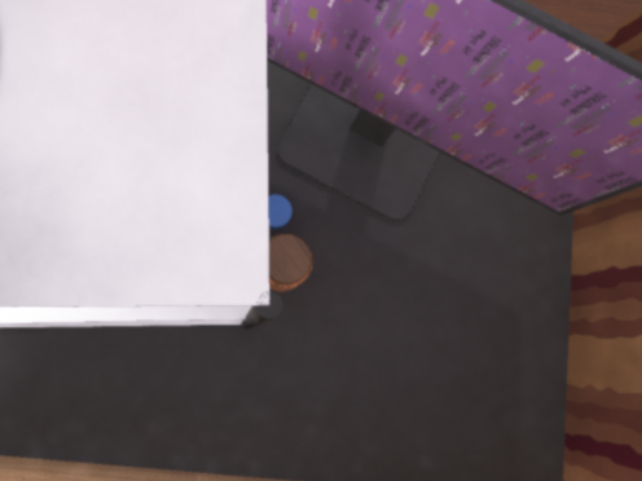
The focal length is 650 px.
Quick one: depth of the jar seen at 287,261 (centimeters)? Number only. 83.2
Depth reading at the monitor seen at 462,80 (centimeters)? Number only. 67.4
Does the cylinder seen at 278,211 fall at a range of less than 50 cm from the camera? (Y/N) N.
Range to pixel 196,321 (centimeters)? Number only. 89.9
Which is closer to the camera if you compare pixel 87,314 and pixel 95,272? pixel 95,272
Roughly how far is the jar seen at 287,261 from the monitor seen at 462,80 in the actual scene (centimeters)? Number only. 31.0
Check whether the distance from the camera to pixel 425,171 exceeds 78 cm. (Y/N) Y.
